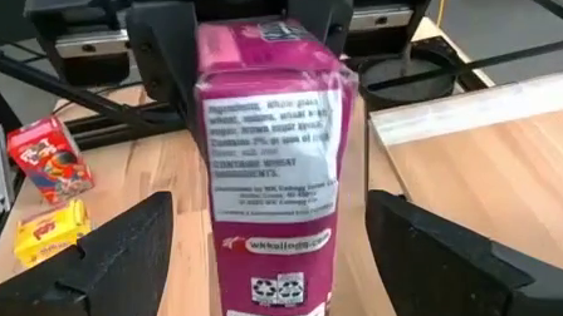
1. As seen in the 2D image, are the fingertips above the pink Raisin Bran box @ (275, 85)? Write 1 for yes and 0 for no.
0.
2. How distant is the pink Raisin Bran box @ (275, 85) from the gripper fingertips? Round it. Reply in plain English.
Straight-line range from the fingertips to the pink Raisin Bran box @ (275, 85): 4cm.
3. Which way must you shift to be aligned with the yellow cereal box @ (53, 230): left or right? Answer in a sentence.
From the hand's current position, the yellow cereal box @ (53, 230) is to the left.
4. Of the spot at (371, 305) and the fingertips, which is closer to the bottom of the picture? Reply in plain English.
The spot at (371, 305) is closer to the bottom edge than the fingertips.
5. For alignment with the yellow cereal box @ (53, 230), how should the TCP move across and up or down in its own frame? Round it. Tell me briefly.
Go 20cm to the left and 18cm down.
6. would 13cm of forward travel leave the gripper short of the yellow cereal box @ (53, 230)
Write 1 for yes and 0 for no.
1
